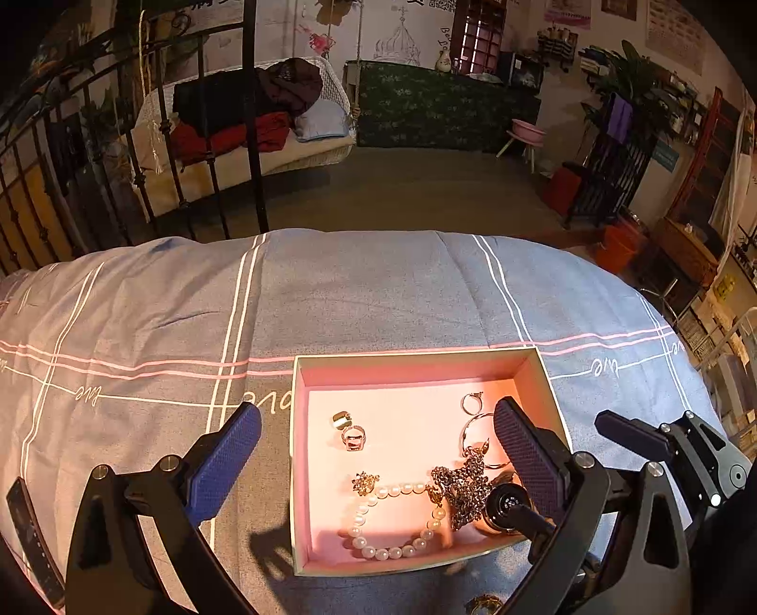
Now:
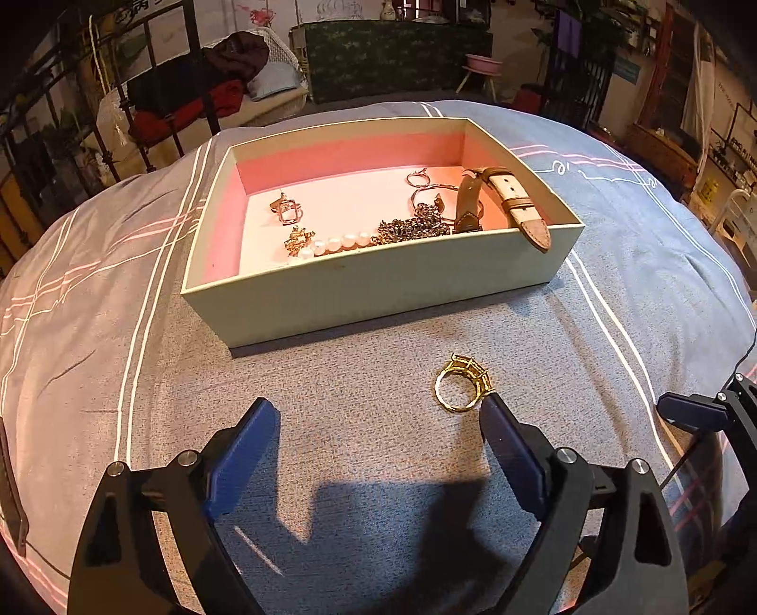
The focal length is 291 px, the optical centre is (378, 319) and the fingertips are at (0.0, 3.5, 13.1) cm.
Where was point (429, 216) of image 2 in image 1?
[475, 468]
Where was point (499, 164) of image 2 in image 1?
[547, 417]
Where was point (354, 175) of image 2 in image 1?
[415, 389]
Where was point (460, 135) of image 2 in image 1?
[520, 361]
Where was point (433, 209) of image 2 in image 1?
[479, 458]
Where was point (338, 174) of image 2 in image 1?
[400, 385]
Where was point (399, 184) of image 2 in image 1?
[454, 407]
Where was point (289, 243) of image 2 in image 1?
[356, 484]
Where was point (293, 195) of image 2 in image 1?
[357, 413]
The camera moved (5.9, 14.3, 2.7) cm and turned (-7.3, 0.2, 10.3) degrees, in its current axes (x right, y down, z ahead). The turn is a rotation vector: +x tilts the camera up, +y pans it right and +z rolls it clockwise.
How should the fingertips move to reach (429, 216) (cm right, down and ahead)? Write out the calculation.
In image 1: (475, 468)
Lens distortion: too large to triangulate
Depth: about 18.4 cm
Right of the camera: about 3.5 cm
Down from the camera: about -6.8 cm
From the fingertips = (right, down, depth) - fingertips = (3.5, -6.8, 18.4) - (0.0, 3.5, 13.1) = (3.5, -10.3, 5.3) cm
Between the fingers? no
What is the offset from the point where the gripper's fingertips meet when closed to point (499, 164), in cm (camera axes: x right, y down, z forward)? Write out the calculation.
In image 1: (547, 417)
Lens distortion: too large to triangulate
Depth: about 17.9 cm
Right of the camera: about 8.9 cm
Down from the camera: about -11.4 cm
From the fingertips = (right, down, depth) - fingertips = (8.9, -11.4, 17.9) - (0.0, 3.5, 13.1) = (8.9, -14.9, 4.8) cm
Between the fingers? no
